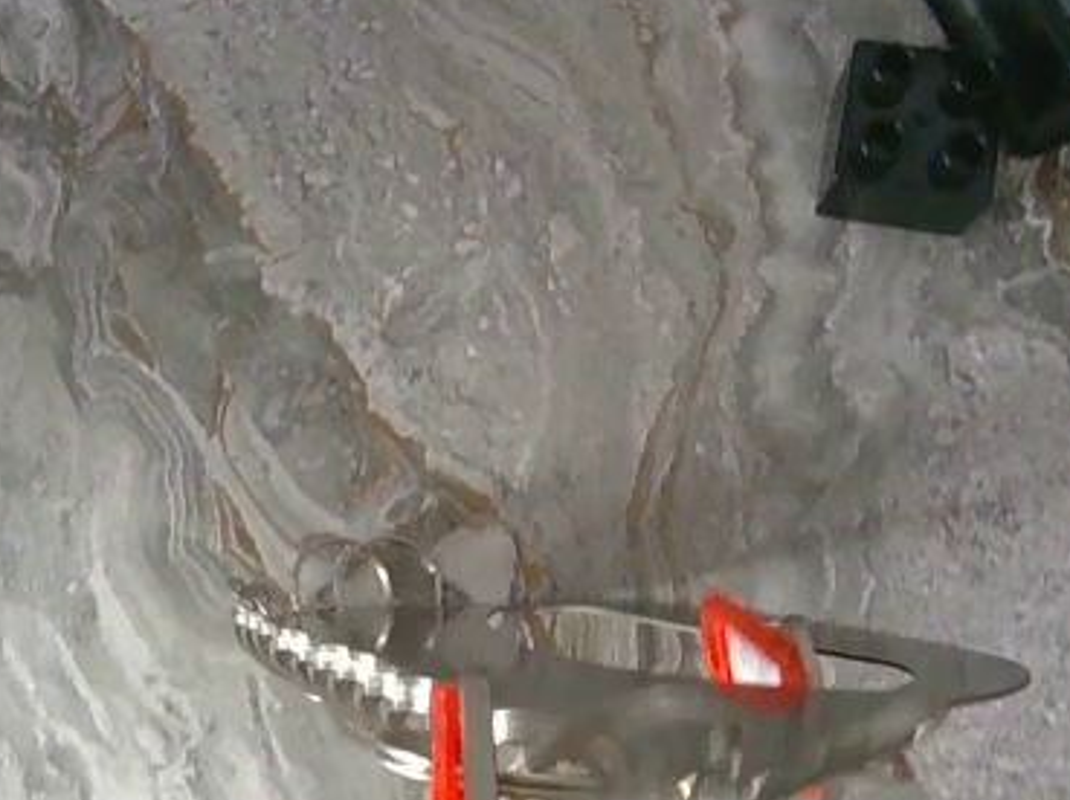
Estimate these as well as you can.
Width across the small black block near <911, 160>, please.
about 3.2 centimetres
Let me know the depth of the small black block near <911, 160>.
about 23.0 centimetres
